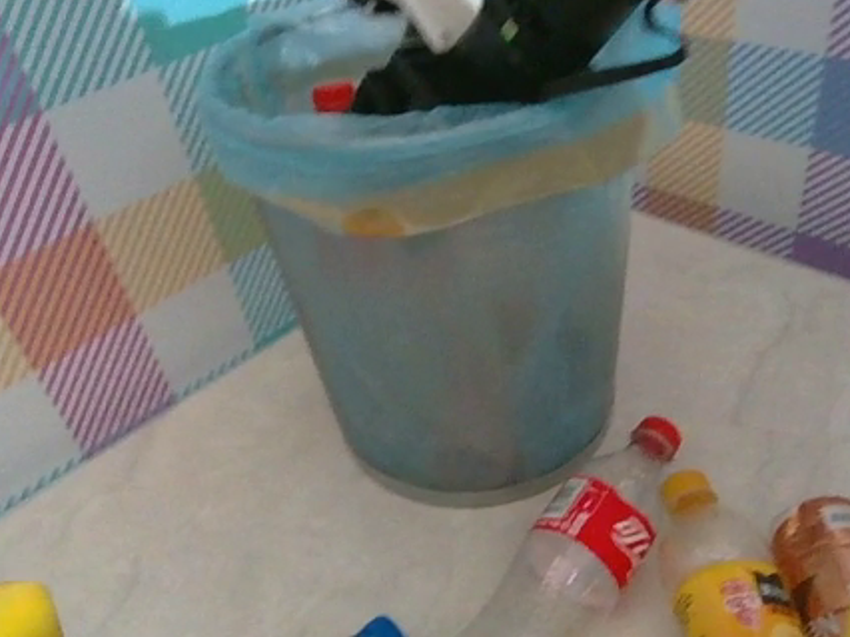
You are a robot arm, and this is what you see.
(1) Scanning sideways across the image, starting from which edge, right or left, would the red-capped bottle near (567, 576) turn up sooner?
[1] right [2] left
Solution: [1]
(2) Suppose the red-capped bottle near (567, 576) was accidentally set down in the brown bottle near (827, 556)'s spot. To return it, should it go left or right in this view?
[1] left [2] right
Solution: [1]
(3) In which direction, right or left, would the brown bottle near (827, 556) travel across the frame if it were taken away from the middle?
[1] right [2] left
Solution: [1]
